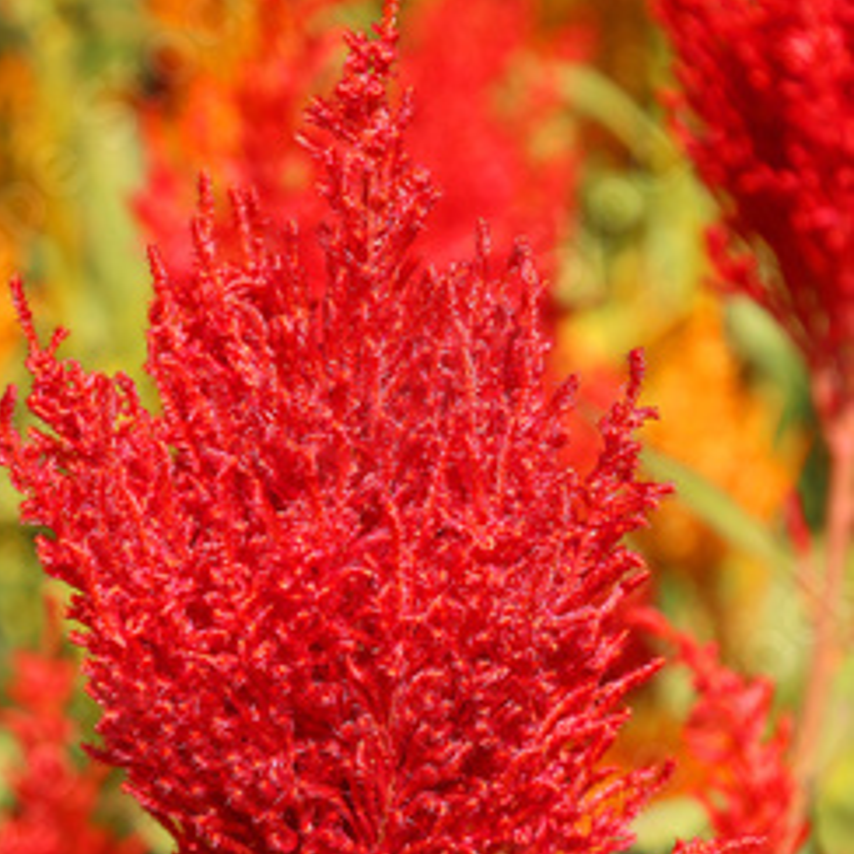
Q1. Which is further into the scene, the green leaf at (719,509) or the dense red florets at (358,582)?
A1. The green leaf, by depth.

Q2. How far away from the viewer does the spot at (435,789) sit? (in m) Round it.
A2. Looks like 0.38 m.

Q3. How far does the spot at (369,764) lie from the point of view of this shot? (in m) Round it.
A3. That's 0.37 m.

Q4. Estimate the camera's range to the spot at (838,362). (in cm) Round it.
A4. Estimated at 52 cm.

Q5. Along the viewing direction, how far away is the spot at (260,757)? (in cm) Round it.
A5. Depth: 37 cm.

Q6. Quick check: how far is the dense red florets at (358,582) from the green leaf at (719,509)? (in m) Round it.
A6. Approximately 0.18 m.

